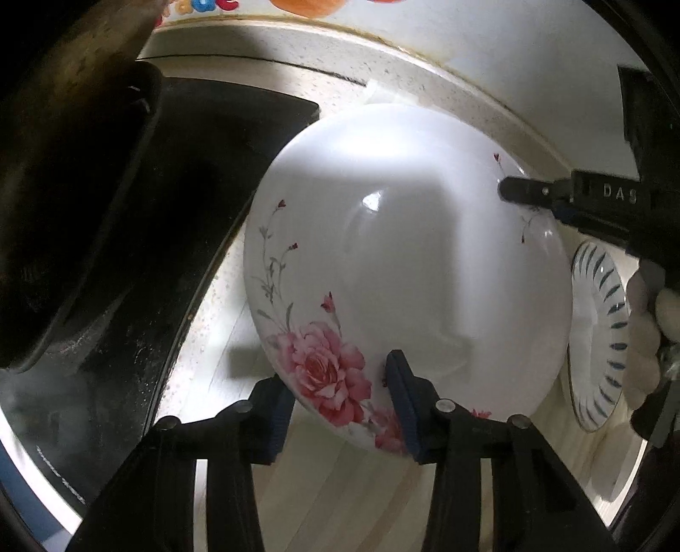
depth at the spot at (343, 496):
0.124 m
black gas stove (x, y):
(204, 178)
